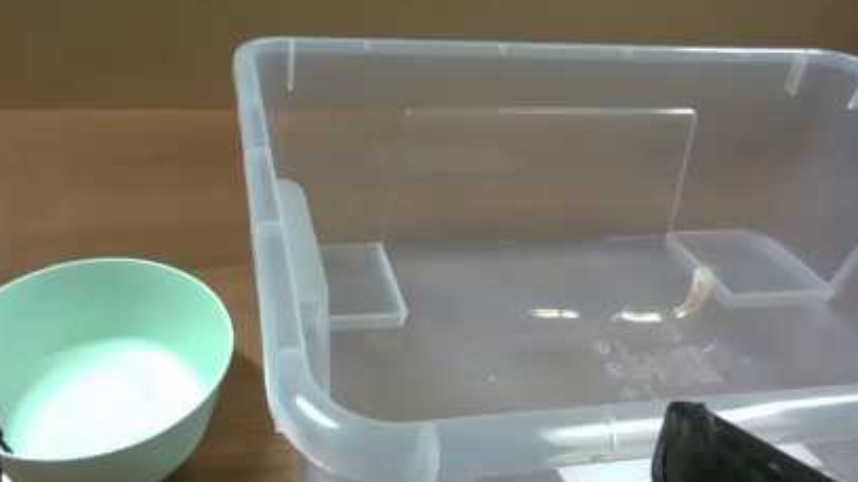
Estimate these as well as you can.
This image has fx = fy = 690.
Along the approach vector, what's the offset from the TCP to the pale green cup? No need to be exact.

I'd say 20 centimetres.

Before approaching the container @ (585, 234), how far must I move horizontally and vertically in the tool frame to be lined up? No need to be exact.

Shift 16 centimetres right and 15 centimetres down.

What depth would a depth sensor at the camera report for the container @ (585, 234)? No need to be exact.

It's about 44 centimetres away.

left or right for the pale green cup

The pale green cup? left.

